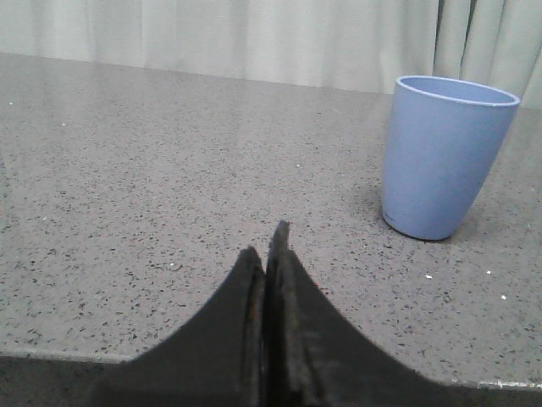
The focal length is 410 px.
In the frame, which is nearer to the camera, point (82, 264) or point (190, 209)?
point (82, 264)

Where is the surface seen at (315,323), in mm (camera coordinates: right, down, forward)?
(8, 26, 79)

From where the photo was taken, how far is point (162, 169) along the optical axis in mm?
369

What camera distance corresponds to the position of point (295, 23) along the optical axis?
2.381 feet

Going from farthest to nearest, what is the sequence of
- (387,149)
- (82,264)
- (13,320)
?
(387,149) → (82,264) → (13,320)

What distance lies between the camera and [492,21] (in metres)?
0.721

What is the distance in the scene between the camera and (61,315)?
20.2 cm

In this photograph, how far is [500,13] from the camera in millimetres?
723

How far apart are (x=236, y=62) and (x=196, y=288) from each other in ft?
1.939

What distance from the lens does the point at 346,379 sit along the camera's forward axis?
6.1 centimetres

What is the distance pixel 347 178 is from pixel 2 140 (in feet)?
1.062

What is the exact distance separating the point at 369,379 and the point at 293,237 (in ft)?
0.739

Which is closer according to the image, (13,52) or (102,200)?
(102,200)

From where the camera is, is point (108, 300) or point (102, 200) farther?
point (102, 200)

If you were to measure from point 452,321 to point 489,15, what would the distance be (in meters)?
0.667

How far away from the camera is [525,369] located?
0.666 feet

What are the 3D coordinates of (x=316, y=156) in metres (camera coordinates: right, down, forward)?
(0.047, -0.030, 0.438)

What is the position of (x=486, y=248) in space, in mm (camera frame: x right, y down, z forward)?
(156, 46, 304)

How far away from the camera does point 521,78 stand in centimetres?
76.4

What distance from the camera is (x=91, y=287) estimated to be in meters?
0.222

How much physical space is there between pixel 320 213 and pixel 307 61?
49.3 centimetres

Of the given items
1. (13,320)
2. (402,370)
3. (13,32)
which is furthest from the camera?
(13,32)

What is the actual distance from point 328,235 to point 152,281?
12.5 centimetres
